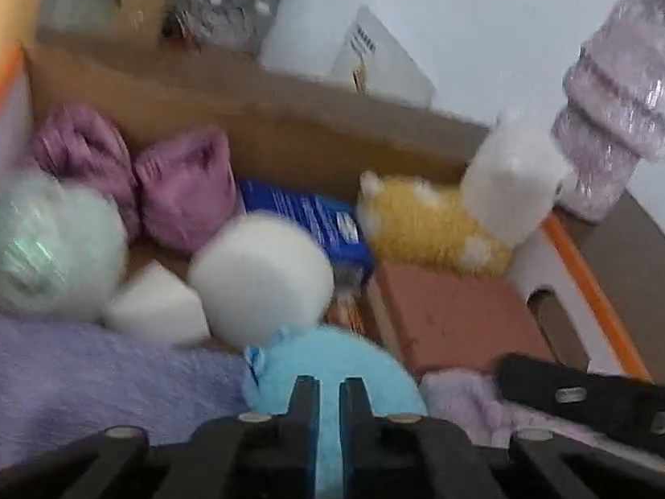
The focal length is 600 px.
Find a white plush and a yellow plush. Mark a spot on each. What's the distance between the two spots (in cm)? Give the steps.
White plush: pixel (514, 179), depth ≈ 32.4 cm
Yellow plush: pixel (433, 228), depth ≈ 34.3 cm
Offset in the image plane ≈ 5.1 cm
Depth offset = 34.3 − 32.4 = 1.9 cm
Total distance = √(offset in the image plane² + depth offset²) = √(5.1² + 1.9²) = 5.4 cm
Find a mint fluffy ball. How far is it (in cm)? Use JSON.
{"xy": [47, 244], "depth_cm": 20.7}
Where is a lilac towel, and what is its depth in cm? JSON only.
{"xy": [80, 381], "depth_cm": 19.4}
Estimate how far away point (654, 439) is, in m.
0.13
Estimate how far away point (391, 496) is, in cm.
9.4
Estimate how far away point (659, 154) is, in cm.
52.9
